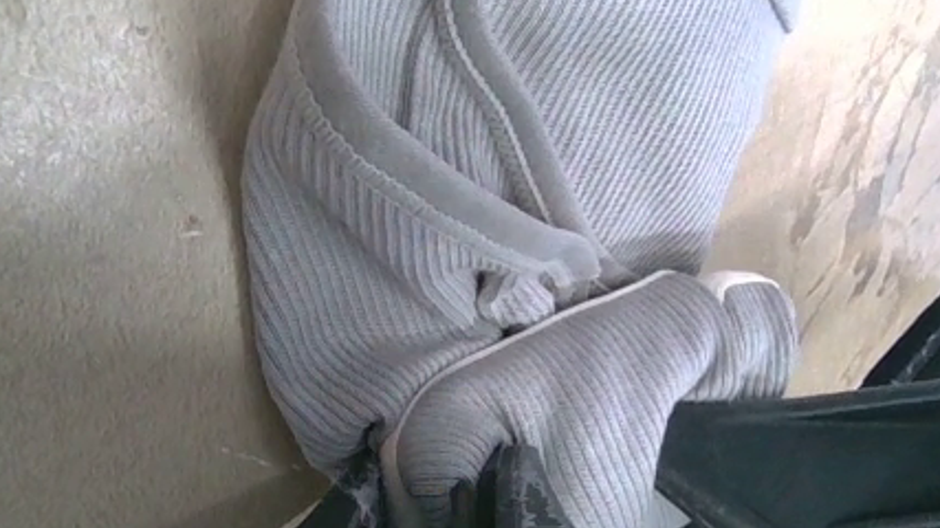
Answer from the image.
The off-center distance of the grey ribbed cloth near (514, 102) from the gripper centerline is 0.9 cm right.
The estimated depth of the grey ribbed cloth near (514, 102) from the camera is 13.5 cm.
